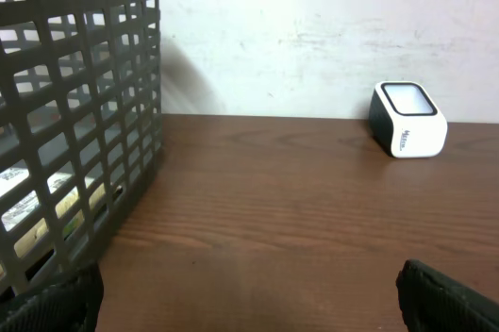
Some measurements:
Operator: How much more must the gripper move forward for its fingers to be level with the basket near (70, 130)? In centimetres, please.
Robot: About 13.4 cm
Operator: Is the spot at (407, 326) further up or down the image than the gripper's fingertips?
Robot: Down
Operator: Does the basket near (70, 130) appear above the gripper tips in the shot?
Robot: Yes
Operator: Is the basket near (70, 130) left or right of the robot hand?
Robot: Left
